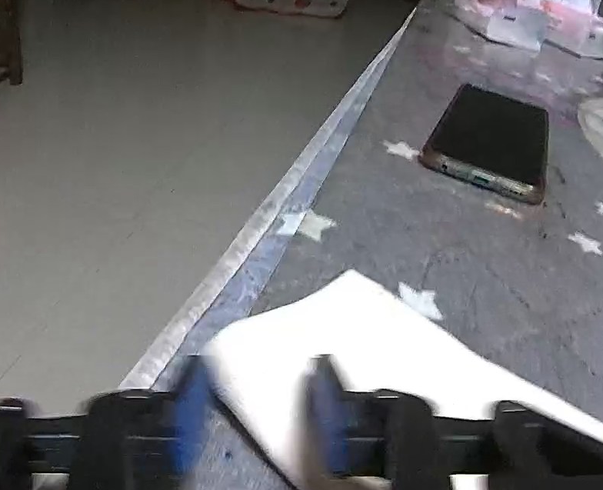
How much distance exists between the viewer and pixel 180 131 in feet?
5.718

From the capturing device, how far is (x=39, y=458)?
8.7cm

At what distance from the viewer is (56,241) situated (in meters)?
1.228

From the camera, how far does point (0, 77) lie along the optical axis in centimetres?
192.6

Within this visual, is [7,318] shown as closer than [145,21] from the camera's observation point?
Yes

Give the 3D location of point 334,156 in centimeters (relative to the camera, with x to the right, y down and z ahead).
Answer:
(1.9, -4.9, 31.3)

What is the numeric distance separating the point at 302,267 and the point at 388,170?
0.105 m

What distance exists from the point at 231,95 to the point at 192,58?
44.4cm

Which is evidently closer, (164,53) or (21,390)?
(21,390)

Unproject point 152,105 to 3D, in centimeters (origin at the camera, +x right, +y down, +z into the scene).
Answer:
(-51.1, -48.1, 188.9)

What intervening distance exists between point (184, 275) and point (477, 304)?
1033 millimetres

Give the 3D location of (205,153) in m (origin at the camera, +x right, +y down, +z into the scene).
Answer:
(-0.280, -0.269, 1.650)

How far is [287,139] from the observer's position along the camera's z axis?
5.897ft

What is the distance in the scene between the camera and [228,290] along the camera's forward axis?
0.685 ft

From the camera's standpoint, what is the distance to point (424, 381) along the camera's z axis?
173 mm

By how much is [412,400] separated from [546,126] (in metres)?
0.348

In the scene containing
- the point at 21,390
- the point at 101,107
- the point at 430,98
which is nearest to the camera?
the point at 430,98

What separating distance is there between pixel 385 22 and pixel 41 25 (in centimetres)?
201.3

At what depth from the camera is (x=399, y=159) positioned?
32.1 cm

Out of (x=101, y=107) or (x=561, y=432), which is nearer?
(x=561, y=432)

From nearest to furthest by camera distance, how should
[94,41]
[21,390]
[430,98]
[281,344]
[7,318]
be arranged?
[281,344], [430,98], [21,390], [7,318], [94,41]

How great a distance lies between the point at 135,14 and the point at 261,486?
3.146 meters

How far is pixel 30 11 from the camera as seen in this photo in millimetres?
2791
